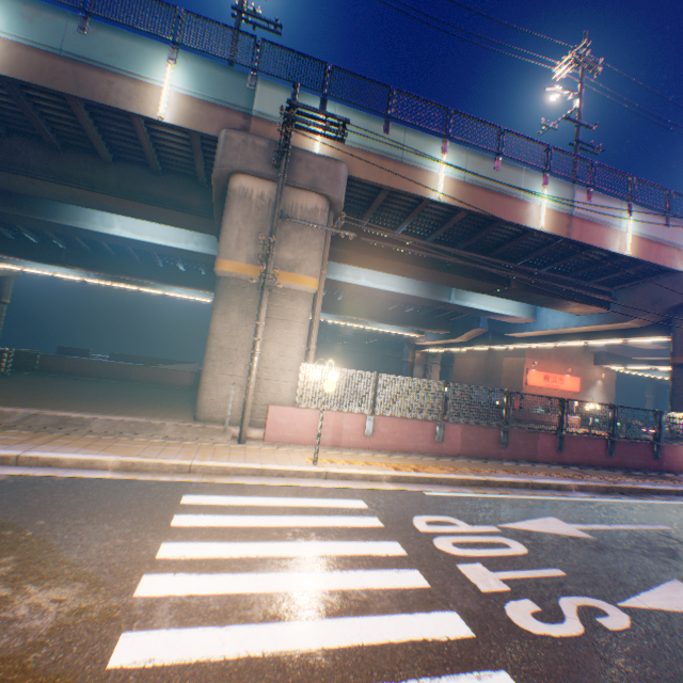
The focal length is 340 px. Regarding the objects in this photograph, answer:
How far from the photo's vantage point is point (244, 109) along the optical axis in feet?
38.2

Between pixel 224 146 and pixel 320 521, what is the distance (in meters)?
10.9

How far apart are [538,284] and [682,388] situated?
329 inches

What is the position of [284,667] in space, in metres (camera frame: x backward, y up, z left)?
(-2.70, -2.58, 0.45)

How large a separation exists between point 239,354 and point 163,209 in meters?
8.05

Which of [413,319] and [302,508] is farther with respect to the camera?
[413,319]

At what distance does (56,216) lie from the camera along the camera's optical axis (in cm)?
1759

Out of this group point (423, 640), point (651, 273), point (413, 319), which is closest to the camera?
point (423, 640)

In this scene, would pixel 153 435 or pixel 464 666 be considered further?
pixel 153 435

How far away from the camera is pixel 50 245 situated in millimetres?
26969

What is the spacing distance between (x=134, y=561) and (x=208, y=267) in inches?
1110

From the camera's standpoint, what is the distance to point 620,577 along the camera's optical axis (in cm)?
484

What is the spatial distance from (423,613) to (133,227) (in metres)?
21.3

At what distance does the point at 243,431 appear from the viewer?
8.73 metres

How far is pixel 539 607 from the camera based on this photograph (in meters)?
3.90

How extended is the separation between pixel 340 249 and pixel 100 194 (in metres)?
9.90

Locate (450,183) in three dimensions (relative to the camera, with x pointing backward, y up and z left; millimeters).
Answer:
(-13719, 6366, -4394)

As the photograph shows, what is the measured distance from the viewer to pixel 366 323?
39531 mm

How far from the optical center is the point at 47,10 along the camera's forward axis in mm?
10180

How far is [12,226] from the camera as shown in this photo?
24844 mm

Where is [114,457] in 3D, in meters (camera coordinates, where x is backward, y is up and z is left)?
(-6.49, -2.20, 4.31)

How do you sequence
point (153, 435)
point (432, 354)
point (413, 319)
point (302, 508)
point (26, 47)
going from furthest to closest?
point (432, 354) > point (413, 319) > point (26, 47) > point (153, 435) > point (302, 508)
